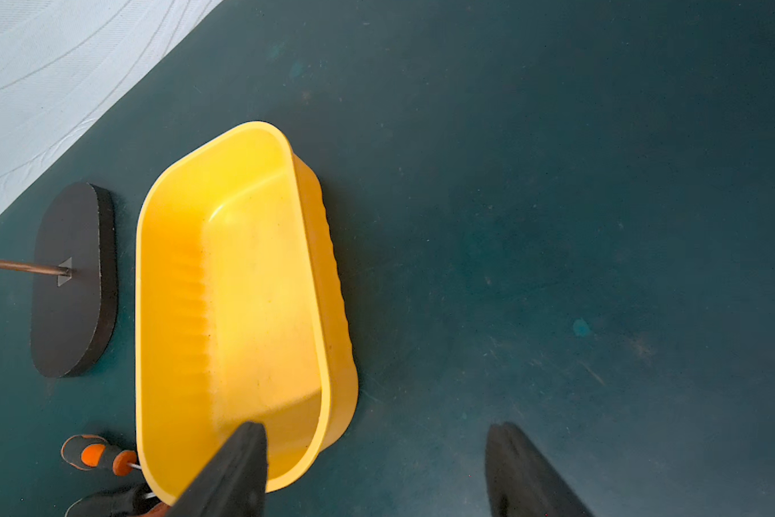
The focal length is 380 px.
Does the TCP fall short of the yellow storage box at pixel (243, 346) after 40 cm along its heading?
No
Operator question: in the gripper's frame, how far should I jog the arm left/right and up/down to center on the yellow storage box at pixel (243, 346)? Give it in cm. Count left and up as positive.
(10.4, -14.9)
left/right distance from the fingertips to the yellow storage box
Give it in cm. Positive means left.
10.4
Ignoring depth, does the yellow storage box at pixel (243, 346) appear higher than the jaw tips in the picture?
Yes
